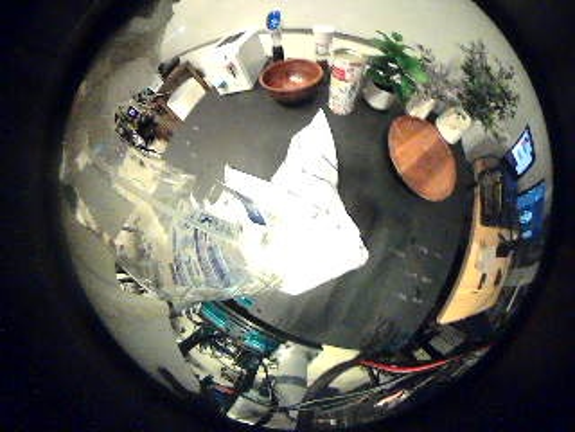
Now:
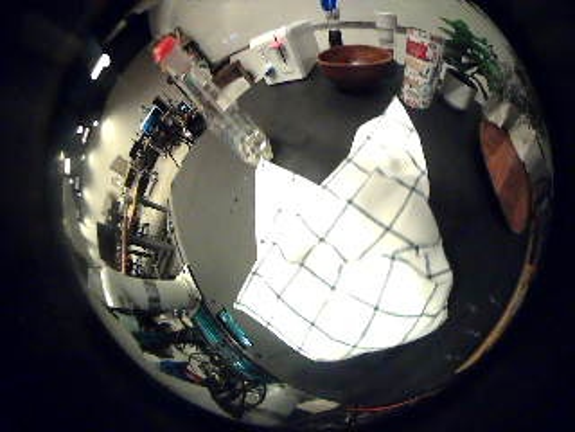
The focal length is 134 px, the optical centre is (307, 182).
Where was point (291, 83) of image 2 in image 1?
[240, 94]
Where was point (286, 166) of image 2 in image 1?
[245, 171]
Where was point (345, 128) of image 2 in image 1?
[284, 138]
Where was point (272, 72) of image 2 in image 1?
[224, 86]
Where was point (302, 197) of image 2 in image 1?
[259, 191]
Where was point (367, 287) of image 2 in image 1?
[302, 235]
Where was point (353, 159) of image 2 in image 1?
[288, 161]
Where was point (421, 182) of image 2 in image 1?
[330, 173]
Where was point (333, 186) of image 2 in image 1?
[276, 182]
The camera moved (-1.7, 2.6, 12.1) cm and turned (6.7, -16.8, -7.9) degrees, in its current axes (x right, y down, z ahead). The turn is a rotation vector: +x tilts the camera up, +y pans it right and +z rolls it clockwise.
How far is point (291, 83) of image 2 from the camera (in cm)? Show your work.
Same point in image 1: (240, 94)
Lens distortion: too large to triangulate
Estimated depth ≈ 38.9 cm
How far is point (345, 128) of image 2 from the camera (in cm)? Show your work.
Same point in image 1: (284, 138)
Lens distortion: small
Corrected for the turn = (284, 138) rotated by (-6.7, 16.8, 7.9) degrees = (329, 155)
Parallax in y = 155 - 128 = 27 px
Pixels from centre = 155 - 182 = -27 px
Depth = (focal length * move down - pixels from centre * move ahead) / parallax = (134 * 2.6 - (-27) * 12.1) / 27 = (348.4 - (-326.7)) / 27 = 675.1 / 27 = 25.0 cm
